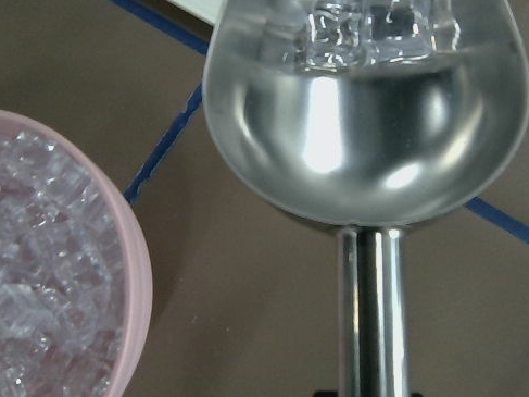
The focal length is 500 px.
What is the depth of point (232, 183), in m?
0.340
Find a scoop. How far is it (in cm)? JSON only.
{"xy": [366, 151], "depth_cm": 13.5}
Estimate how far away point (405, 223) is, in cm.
12.8
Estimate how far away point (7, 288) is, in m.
0.278
